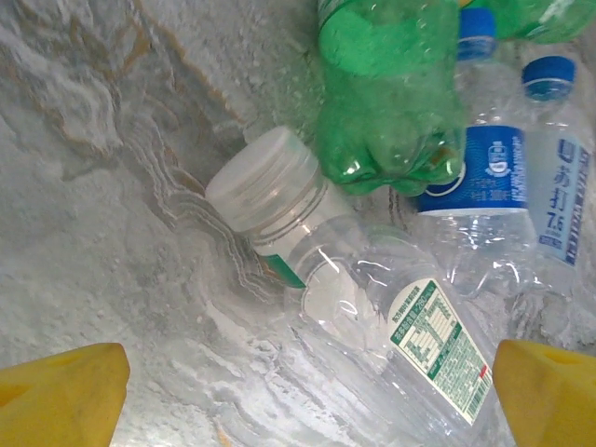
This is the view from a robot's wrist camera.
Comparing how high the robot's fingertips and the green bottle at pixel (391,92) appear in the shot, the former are lower.
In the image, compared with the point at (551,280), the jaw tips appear lower.
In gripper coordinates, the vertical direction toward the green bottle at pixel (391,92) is up.
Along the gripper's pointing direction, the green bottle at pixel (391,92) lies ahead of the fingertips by 3.0 inches.
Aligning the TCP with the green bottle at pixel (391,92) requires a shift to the right.
